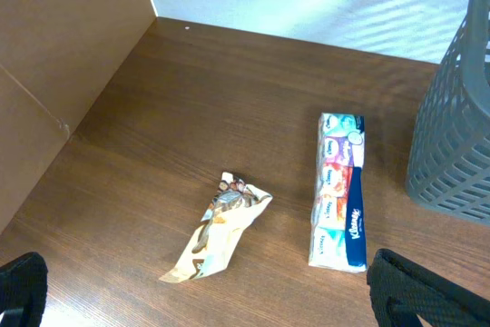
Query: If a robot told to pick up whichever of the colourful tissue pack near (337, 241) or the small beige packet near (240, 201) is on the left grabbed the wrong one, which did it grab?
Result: the colourful tissue pack
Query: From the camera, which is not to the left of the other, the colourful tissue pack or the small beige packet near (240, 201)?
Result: the colourful tissue pack
